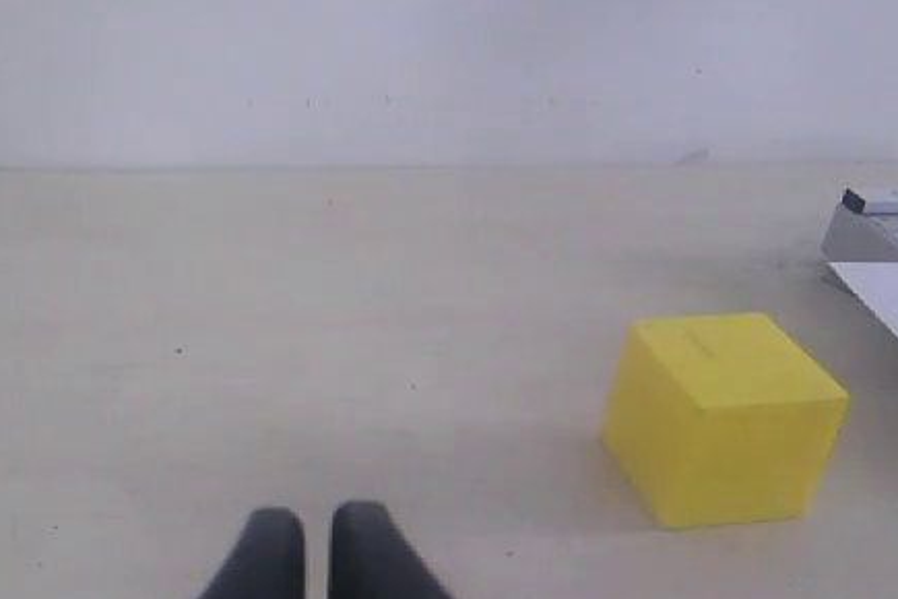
To grasp the cube seen at [723, 418], the gripper must open about 0.091 m.
The distance between the lens and the cube seen at [723, 418] is 0.365 m.
